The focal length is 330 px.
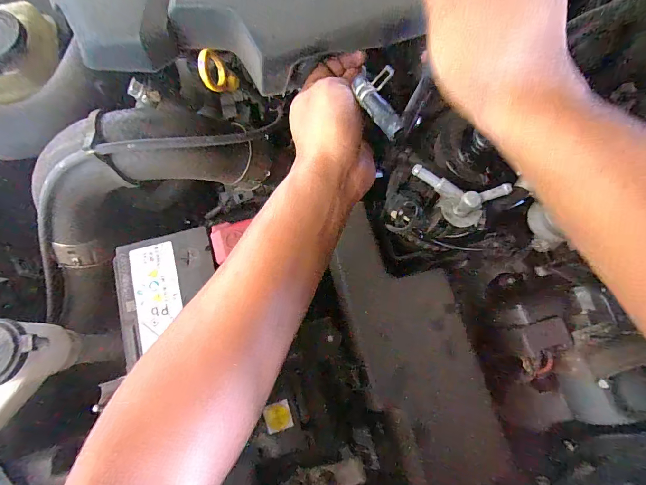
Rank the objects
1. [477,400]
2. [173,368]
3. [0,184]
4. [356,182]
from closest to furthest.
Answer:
[173,368] → [356,182] → [477,400] → [0,184]

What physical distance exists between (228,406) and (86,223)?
260mm

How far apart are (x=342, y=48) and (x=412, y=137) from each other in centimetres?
9.7

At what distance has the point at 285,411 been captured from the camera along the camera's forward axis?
279 millimetres

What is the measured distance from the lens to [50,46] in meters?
0.370

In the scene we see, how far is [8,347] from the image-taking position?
25.8 cm

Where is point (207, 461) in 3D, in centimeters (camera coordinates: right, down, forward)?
(-7.3, 13.8, 20.4)

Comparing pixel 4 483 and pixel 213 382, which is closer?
pixel 213 382

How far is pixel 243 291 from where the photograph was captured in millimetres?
220

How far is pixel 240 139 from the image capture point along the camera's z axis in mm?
327

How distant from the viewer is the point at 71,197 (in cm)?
31.6

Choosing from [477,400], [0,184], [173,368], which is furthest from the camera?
[0,184]

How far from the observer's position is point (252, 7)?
278 millimetres

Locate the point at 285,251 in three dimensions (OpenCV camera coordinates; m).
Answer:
(-0.026, 0.006, 0.231)

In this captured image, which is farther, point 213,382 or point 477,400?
point 477,400

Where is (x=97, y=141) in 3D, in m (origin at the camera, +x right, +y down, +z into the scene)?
(-0.182, -0.081, 0.271)

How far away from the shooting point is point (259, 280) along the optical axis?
8.85 inches

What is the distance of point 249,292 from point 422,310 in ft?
0.599

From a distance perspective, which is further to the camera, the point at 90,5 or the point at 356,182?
the point at 90,5

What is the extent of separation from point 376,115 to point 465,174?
0.096 metres

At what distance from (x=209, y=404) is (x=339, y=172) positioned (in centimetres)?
17.8

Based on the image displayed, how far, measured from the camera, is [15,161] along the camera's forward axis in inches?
13.82

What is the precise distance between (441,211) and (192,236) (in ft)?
0.761
